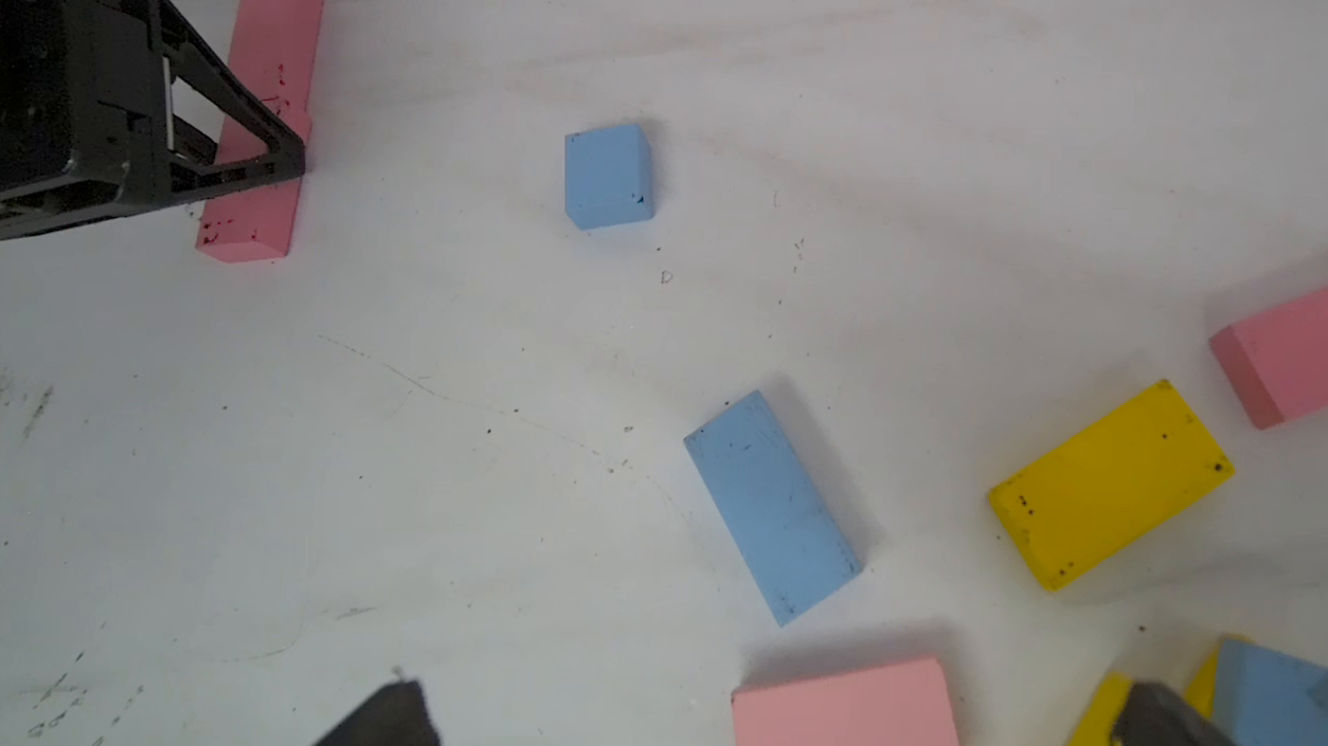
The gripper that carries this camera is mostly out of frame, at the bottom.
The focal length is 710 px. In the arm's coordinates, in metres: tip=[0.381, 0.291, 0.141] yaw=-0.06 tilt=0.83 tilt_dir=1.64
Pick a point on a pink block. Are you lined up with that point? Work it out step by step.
Pink block: at (848, 737)
Going straight down, the gripper lands at: (827, 673)
Error right in the picture ≈ 0.006 m
Error up in the picture ≈ -0.015 m
Picture right, in the arm's axes = (cos(yaw), sin(yaw)) = (cos(-0.06), sin(-0.06)) = (0.998, -0.060)
Picture up, in the arm's axes = (-sin(yaw), cos(yaw)) = (0.060, 0.998)
Move = error right * picture right + error up * picture up = 0.006 * (0.998, -0.060) + (-0.015) * (0.060, 0.998) = (0.005, -0.015) m
New position = tip + move = (0.381, 0.291) + (0.005, -0.015) = (0.386, 0.276) m
Length of the move = sqrt(0.005^2 + (-0.015)^2) = 0.016 m
Lined up (within 0.02 m)? 0.016 < 0.02, so yes
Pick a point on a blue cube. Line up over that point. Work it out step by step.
Blue cube: at (606, 177)
Going straight down, the gripper lands at: (827, 673)
Error right in the picture ≈ -0.075 m
Error up in the picture ≈ 0.153 m
Picture right, in the arm's axes = (cos(yaw), sin(yaw)) = (cos(-0.06), sin(-0.06)) = (0.998, -0.060)
Picture up, in the arm's axes = (-sin(yaw), cos(yaw)) = (0.060, 0.998)
Move = error right * picture right + error up * picture up = -0.075 * (0.998, -0.060) + 0.153 * (0.060, 0.998) = (-0.066, 0.157) m
New position = tip + move = (0.381, 0.291) + (-0.066, 0.157) = (0.315, 0.448) m
Length of the move = sqrt((-0.066)^2 + 0.157^2) = 0.170 m
Lined up already (within 0.02 m)? 0.170 >= 0.02, so no
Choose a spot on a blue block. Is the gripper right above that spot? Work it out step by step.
Blue block: at (1296, 733)
Going straight down, the gripper lands at: (827, 673)
Error right in the picture ≈ 0.111 m
Error up in the picture ≈ -0.010 m
Picture right, in the arm's axes = (cos(yaw), sin(yaw)) = (cos(-0.06), sin(-0.06)) = (0.998, -0.060)
Picture up, in the arm's axes = (-sin(yaw), cos(yaw)) = (0.060, 0.998)
Move = error right * picture right + error up * picture up = 0.111 * (0.998, -0.060) + (-0.010) * (0.060, 0.998) = (0.110, -0.017) m
New position = tip + move = (0.381, 0.291) + (0.110, -0.017) = (0.491, 0.274) m
Length of the move = sqrt(0.110^2 + (-0.017)^2) = 0.111 m
Lined up (within 0.02 m)? 0.111 >= 0.02, so no
